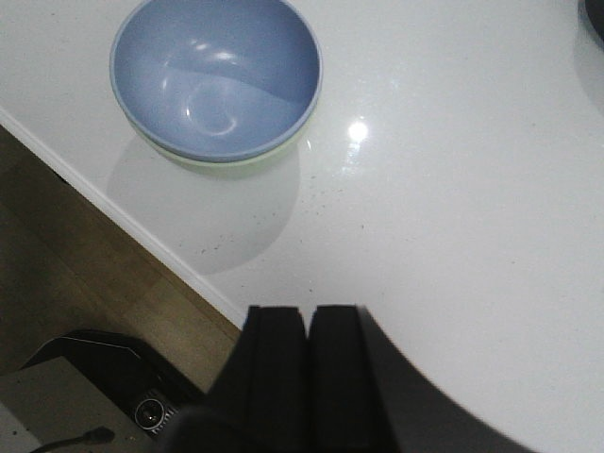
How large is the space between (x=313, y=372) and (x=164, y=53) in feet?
0.984

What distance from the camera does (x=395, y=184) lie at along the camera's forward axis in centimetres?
35.5

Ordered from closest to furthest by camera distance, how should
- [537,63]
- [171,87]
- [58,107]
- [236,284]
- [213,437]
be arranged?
[213,437] → [236,284] → [171,87] → [58,107] → [537,63]

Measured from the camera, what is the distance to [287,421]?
0.076m

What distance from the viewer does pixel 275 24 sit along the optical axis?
0.334 meters

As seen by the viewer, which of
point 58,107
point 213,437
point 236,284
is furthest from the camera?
point 58,107

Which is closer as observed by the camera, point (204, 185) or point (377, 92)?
point (204, 185)

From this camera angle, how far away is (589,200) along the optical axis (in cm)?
35.8

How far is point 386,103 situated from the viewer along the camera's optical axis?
1.255 feet

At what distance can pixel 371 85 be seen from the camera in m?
0.389

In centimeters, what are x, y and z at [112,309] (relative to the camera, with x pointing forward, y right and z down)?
(115.4, -45.9, 23.0)

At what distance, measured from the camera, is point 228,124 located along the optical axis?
1.144 ft

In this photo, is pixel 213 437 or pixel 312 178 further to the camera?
pixel 312 178

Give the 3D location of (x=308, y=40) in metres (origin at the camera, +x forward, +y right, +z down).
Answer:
(0.319, 0.006, -0.120)

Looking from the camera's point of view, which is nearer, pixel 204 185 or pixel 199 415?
pixel 199 415

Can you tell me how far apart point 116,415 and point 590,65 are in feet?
2.965

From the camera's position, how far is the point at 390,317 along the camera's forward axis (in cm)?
31.8

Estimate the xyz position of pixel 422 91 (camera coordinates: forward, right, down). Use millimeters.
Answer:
(389, 103, -104)

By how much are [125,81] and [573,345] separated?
0.345 m

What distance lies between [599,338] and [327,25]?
1.056 feet

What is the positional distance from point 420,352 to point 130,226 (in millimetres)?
219

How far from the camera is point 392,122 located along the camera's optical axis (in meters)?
0.376

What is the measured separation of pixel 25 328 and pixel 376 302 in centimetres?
109.9
